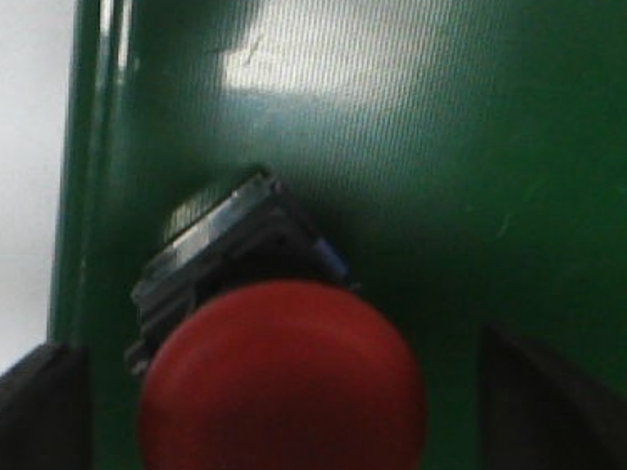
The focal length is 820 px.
<question>What's the distance from my viewpoint to the surface at x=566, y=45, in inches? A rough figure will do. Format: JSON</question>
<answer>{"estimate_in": 7}</answer>
<question>How far into the scene is the surface at x=404, y=249, counting from the camera, in inches? A rough figure will do. Format: JSON</question>
<answer>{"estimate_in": 7}</answer>
<question>Is the surface at x=396, y=170 more remote from the camera than the surface at x=244, y=377? Format: JSON</question>
<answer>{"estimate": true}</answer>
